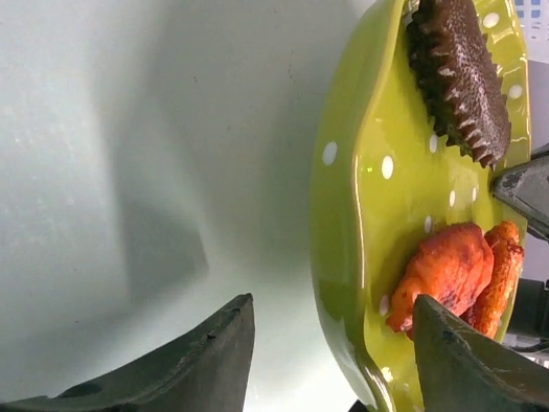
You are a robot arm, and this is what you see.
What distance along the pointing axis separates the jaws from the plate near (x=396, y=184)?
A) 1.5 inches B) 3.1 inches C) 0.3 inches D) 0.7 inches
A) 1.5 inches
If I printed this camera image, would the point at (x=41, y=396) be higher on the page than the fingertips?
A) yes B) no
B) no
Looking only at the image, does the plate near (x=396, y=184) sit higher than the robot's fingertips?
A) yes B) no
A) yes
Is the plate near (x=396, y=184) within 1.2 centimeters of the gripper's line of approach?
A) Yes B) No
B) No
